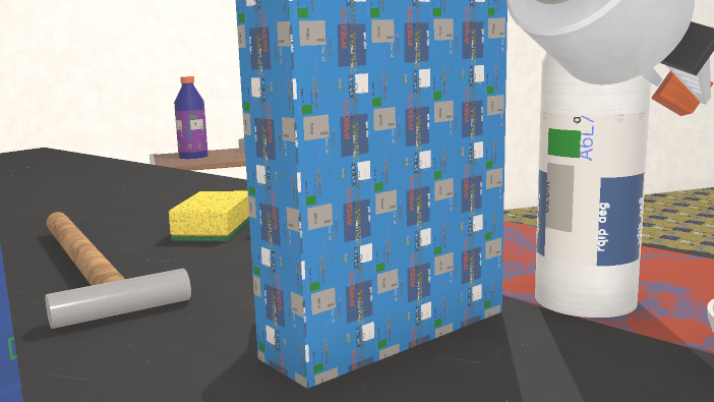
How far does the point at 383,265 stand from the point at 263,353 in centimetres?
10.0

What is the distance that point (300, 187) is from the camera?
1.334ft

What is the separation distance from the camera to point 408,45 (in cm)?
44.4

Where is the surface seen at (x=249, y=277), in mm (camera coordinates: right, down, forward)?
(-99, 70, 646)

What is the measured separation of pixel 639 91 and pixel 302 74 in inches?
9.85

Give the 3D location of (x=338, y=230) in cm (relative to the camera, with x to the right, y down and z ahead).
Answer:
(-1.2, 1.8, 43.0)

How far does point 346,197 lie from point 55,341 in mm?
254

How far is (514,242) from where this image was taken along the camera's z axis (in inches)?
28.72

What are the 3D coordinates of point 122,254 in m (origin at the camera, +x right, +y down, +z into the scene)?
(-0.245, 0.056, 0.728)

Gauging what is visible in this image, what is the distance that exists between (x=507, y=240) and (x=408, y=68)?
0.34m

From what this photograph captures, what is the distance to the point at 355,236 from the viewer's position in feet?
1.44

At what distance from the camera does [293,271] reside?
0.42 metres

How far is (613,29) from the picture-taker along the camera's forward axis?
0.33 metres

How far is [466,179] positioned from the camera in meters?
0.50

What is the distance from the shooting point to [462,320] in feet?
1.70

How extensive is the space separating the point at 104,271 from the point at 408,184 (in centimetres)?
28.9

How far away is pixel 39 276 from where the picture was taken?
0.66 metres

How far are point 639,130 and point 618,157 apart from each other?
24mm
